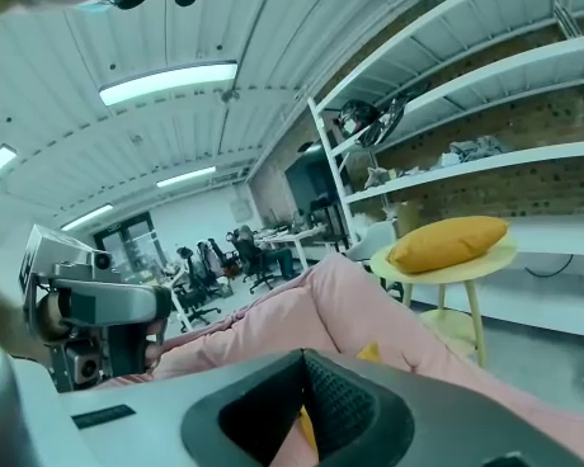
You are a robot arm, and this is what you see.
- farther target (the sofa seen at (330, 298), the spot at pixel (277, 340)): the sofa seen at (330, 298)
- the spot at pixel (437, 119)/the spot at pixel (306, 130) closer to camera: the spot at pixel (437, 119)
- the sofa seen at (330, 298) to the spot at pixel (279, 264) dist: 313.0 cm
